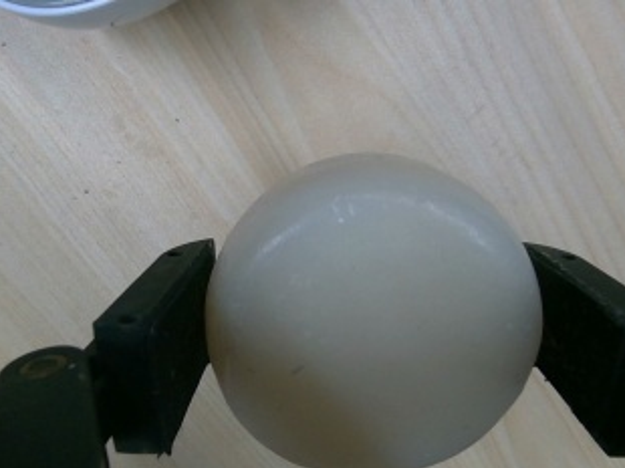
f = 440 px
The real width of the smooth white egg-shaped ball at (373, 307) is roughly 6 cm.
